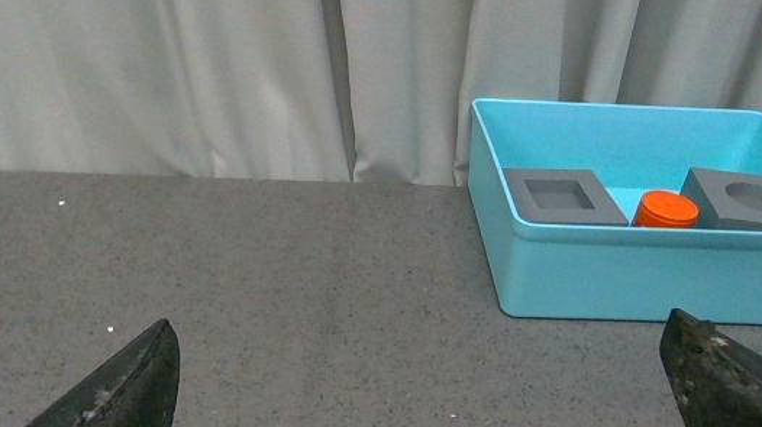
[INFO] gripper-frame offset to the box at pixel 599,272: Right by 17.9 cm; down by 19.0 cm; forward by 29.6 cm.
